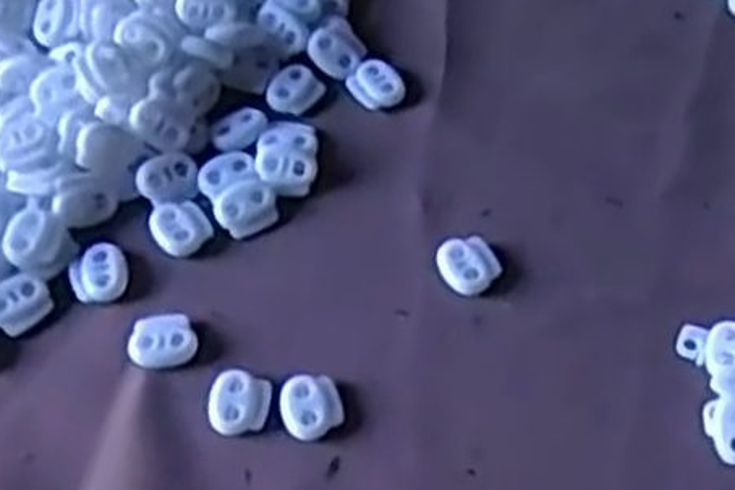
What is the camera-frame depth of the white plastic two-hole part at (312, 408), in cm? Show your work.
Opposite edges: (312, 375), (312, 442)
Real size across the line of sight ≈ 2.2 cm
Size in the image = 442 − 375 = 67 px
Focal length ≈ 1200 px
Depth = focal length × real size ÷ size in the image = 1200 × 2.2 ÷ 67 = 39.4 cm
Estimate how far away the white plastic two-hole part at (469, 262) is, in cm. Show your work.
Opposite edges: (436, 266), (502, 266)
Real size across the line of sight ≈ 2.3 cm
Size in the image = 502 − 436 = 66 px
Depth = focal length × real size ÷ size in the image = 1200 × 2.3 ÷ 66 = 41.8 cm
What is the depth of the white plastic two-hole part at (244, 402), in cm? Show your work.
Opposite edges: (237, 368), (237, 436)
Real size across the line of sight ≈ 2.2 cm
Size in the image = 436 − 368 = 68 px
Depth = focal length × real size ÷ size in the image = 1200 × 2.2 ÷ 68 = 38.8 cm
